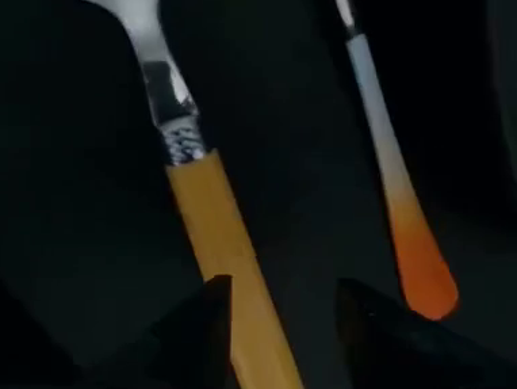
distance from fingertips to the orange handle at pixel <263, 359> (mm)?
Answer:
22
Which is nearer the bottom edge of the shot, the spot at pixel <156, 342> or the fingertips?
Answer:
the spot at pixel <156, 342>
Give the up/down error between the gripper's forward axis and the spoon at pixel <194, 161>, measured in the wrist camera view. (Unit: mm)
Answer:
up: 31
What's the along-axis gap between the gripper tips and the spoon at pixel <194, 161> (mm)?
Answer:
14
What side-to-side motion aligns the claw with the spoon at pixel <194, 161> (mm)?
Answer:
left: 24
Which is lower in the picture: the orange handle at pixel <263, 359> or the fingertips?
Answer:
the orange handle at pixel <263, 359>
